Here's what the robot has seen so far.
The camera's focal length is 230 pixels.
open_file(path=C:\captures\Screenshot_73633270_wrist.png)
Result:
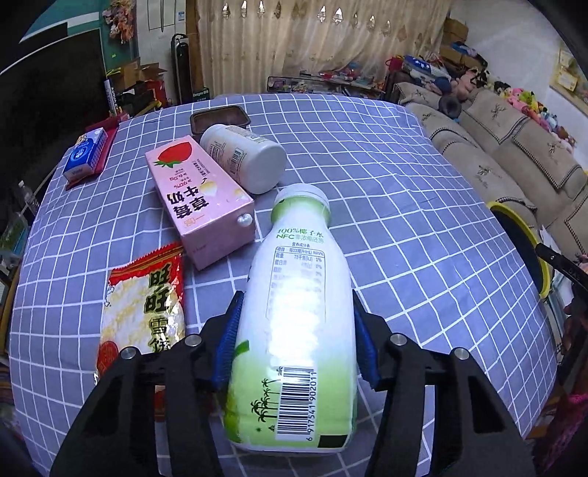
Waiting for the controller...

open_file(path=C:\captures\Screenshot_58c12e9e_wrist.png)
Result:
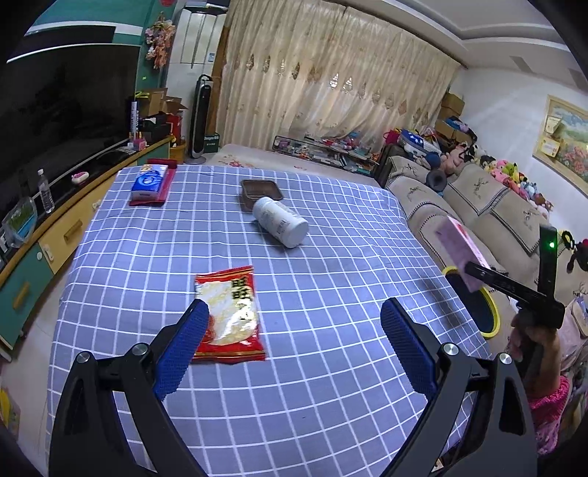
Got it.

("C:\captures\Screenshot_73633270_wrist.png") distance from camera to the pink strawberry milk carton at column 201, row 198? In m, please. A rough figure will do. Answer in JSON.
{"estimate_m": 0.13}
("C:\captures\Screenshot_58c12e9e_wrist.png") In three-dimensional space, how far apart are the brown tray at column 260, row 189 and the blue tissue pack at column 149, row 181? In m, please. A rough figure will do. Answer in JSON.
{"estimate_m": 0.20}
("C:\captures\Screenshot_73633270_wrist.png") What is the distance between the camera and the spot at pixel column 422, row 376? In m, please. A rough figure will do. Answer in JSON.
{"estimate_m": 0.05}
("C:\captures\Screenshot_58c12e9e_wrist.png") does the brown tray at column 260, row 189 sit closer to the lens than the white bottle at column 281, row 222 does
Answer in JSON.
{"estimate": false}
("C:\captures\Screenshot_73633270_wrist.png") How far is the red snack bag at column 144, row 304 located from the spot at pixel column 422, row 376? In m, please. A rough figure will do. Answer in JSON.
{"estimate_m": 0.14}
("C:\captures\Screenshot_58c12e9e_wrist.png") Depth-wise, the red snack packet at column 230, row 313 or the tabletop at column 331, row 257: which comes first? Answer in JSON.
{"estimate": "red snack packet"}
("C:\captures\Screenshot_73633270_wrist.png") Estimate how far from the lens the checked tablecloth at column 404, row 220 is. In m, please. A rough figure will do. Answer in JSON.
{"estimate_m": 0.19}
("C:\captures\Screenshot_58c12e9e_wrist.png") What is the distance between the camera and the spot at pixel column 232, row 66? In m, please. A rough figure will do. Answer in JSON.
{"estimate_m": 2.02}
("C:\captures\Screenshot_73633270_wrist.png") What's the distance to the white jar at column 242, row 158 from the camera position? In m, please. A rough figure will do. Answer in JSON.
{"estimate_m": 0.16}
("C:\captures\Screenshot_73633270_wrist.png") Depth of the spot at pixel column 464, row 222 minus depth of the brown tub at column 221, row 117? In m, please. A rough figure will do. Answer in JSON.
{"estimate_m": -0.03}
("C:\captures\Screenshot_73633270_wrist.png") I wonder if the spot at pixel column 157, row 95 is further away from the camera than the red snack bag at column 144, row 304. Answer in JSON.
{"estimate": true}
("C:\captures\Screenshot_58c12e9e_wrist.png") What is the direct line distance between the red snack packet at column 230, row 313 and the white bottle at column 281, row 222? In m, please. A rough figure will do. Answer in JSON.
{"estimate_m": 0.15}
